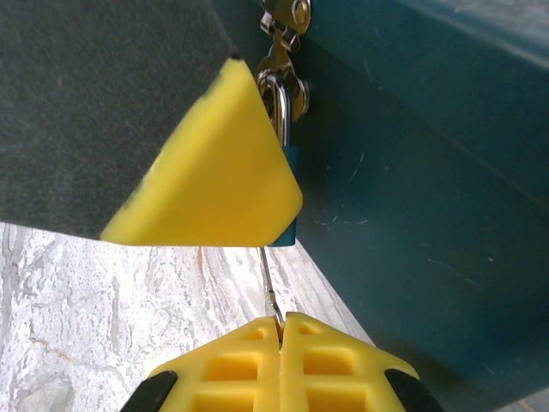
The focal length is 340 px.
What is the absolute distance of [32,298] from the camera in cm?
21.5

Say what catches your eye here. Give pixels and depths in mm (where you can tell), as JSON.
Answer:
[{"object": "padlock", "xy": [292, 158]}, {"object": "hasp", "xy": [287, 26]}, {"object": "painted box", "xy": [412, 215], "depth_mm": 73}, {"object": "desk", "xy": [87, 300], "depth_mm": 200}]

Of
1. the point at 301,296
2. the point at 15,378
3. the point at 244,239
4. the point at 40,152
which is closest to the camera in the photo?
the point at 40,152

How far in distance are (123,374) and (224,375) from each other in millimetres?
127

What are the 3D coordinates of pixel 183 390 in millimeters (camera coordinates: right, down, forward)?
(-16, 32, 58)

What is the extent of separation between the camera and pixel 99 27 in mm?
45

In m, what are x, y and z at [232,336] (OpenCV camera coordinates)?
(-0.010, 0.031, 0.079)

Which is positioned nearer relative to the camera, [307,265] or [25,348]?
[307,265]

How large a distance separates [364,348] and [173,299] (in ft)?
0.44

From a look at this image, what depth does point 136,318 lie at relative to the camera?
18.3 centimetres

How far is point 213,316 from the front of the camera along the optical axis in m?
0.17

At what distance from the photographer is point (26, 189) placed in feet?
0.15

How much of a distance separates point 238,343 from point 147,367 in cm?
11.9

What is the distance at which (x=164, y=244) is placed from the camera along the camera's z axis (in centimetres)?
5.7

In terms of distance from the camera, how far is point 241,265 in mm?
179

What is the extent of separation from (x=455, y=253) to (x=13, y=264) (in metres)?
0.28

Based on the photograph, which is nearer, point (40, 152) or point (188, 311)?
point (40, 152)

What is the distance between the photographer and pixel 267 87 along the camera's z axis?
9.3cm
